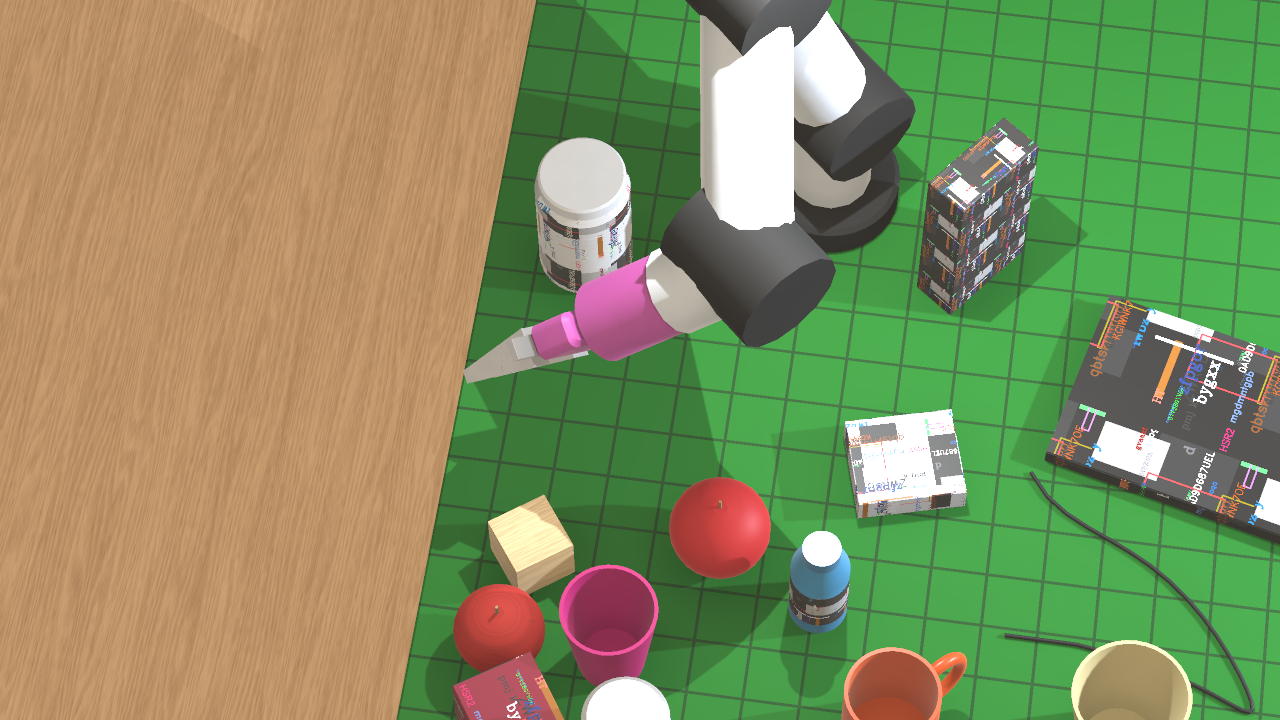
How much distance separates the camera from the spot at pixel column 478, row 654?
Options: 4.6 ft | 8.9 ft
8.9 ft
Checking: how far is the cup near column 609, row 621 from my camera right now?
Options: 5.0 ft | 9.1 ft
9.1 ft
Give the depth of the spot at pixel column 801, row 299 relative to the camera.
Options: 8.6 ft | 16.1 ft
8.6 ft
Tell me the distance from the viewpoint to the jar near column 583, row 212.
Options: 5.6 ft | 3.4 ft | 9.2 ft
9.2 ft
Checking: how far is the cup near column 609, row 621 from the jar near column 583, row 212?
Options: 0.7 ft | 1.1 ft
1.1 ft
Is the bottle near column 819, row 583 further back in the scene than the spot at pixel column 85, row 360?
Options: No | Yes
No
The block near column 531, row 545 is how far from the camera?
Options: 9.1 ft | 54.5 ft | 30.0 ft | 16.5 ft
9.1 ft
